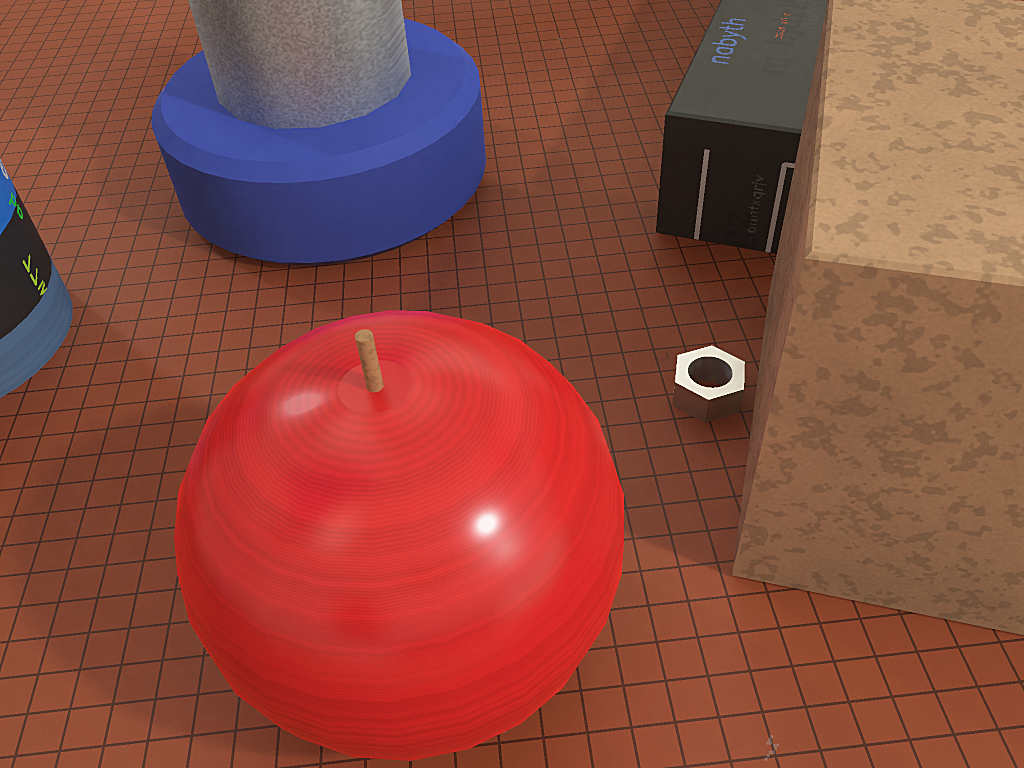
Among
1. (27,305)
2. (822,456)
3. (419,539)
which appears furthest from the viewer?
(27,305)

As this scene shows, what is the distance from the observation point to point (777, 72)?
0.834 feet

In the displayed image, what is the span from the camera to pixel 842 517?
0.546 ft

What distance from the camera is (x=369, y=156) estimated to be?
0.808 feet

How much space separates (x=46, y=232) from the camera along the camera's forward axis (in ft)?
0.94

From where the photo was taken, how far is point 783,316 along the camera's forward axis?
0.16 metres

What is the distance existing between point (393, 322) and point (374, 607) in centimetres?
4.8

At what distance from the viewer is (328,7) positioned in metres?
0.23

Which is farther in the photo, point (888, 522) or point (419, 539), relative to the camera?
point (888, 522)

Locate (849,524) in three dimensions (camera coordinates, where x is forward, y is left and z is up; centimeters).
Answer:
(16.7, -6.2, -2.6)

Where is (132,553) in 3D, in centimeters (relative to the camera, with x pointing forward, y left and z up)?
(20.0, 8.3, -3.7)

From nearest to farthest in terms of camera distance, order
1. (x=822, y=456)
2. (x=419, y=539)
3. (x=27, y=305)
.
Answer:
(x=419, y=539), (x=822, y=456), (x=27, y=305)

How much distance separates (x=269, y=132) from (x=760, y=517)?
17.0 centimetres

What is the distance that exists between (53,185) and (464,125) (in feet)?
0.48

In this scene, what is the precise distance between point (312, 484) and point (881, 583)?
0.374ft

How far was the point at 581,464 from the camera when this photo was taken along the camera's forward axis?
0.455ft

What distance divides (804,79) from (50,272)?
21.2cm

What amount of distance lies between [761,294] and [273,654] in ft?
0.56

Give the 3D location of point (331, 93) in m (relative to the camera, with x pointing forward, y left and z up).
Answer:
(0.250, 0.049, 0.079)

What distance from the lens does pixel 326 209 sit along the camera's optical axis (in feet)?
0.82

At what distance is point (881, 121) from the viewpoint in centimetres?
15.2

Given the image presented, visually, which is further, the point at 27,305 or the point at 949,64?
the point at 27,305
